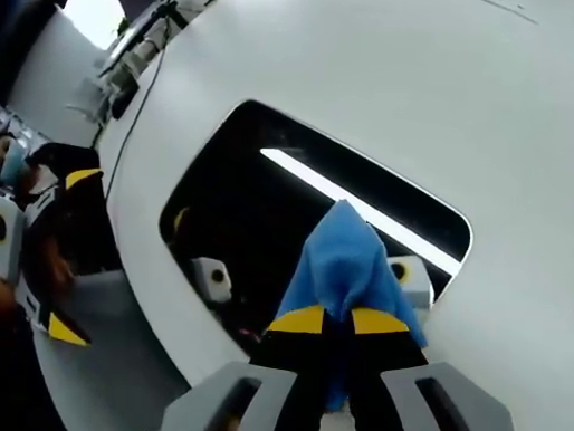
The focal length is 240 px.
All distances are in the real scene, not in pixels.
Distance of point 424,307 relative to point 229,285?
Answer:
I'd say 13.2 cm.
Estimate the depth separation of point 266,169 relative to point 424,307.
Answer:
I'd say 6.9 cm.
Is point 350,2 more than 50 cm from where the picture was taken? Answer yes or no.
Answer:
No
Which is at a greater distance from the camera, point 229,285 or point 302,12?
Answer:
Point 302,12, I'd say.
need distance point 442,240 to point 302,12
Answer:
It's about 33.0 cm.
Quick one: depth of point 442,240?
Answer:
About 11.2 cm from the camera.
